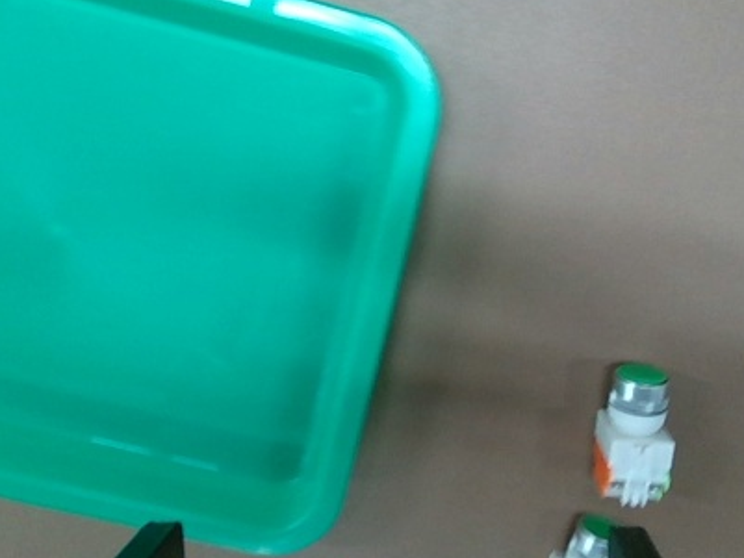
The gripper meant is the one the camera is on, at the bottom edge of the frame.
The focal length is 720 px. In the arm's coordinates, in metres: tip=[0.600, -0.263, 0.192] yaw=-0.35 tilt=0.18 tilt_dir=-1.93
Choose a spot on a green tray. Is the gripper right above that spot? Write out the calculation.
Green tray: pixel (134, 173)
Where the gripper would land: (422, 287)
Error right in the picture ≈ -0.135 m
Error up in the picture ≈ 0.059 m
Picture right, in the arm's axes = (cos(yaw), sin(yaw)) = (cos(-0.35), sin(-0.35)) = (0.939, -0.343)
Picture up, in the arm's axes = (-sin(yaw), cos(yaw)) = (0.343, 0.939)
Move = error right · picture right + error up · picture up = -0.135 · (0.939, -0.343) + 0.059 · (0.343, 0.939) = (-0.107, 0.102) m
New position = tip + move = (0.600, -0.263) + (-0.107, 0.102) = (0.493, -0.161) m
Length of the move = √((-0.107)² + 0.102²) = 0.148 m
Lined up (within 0.02 m)? 0.148 ≥ 0.02, so no
